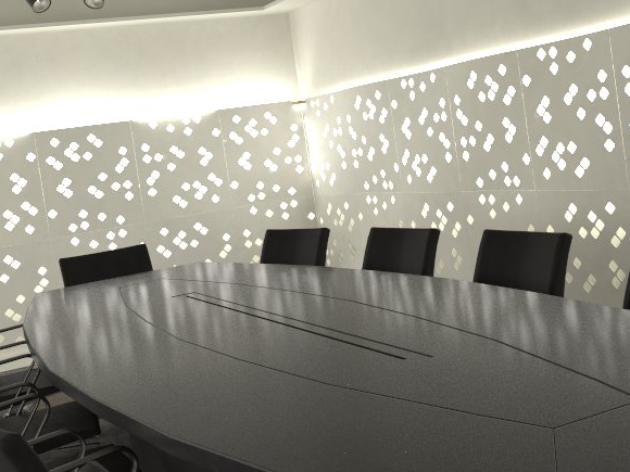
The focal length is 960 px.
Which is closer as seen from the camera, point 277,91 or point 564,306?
point 564,306

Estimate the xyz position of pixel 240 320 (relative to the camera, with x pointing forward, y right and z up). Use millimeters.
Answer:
(2761, -212, -240)

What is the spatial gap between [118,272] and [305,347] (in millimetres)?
2394

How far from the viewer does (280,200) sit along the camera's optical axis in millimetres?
6503

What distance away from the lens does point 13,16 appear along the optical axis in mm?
5826

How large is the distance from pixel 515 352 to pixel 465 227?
3.06 meters

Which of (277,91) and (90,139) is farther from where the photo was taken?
(277,91)

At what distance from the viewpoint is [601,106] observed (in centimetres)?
395

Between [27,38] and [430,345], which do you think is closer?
[430,345]

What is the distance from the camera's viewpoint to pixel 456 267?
17.3ft

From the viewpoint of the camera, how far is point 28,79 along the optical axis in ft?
19.3

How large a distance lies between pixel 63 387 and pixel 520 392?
116 cm

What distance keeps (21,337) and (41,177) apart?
3.27 feet

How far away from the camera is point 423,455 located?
4.75 feet

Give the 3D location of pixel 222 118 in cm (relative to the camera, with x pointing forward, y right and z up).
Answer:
(628, -61, 77)

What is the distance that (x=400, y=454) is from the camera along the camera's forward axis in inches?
57.7

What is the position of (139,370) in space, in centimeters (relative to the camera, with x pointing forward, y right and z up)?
(230, -41, -32)

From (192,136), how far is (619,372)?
4.76 meters

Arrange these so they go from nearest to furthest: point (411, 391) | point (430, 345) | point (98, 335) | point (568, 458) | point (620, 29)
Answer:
point (568, 458) < point (411, 391) < point (430, 345) < point (98, 335) < point (620, 29)

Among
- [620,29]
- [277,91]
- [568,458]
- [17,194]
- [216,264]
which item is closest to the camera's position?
[568,458]

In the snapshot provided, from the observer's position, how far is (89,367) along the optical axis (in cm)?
241

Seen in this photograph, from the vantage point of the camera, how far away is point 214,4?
638 cm

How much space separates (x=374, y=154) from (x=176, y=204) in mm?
1336
